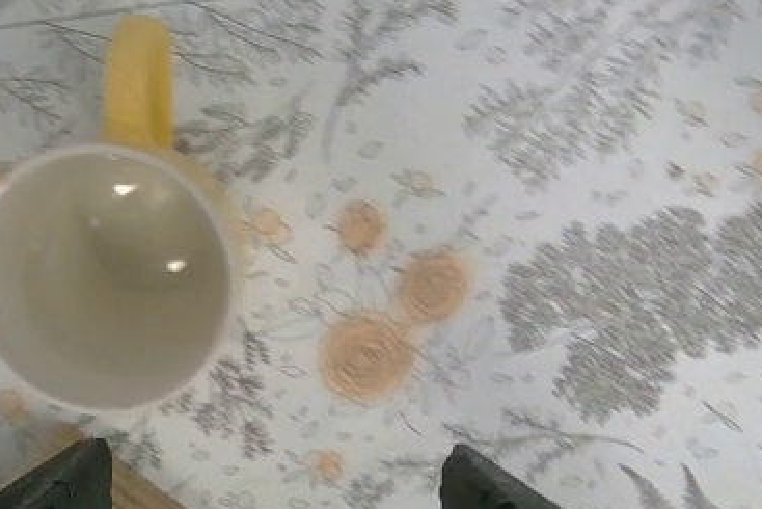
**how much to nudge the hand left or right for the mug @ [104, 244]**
For the mug @ [104, 244]: 7.1 cm to the left.

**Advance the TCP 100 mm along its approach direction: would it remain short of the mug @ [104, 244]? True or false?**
True.

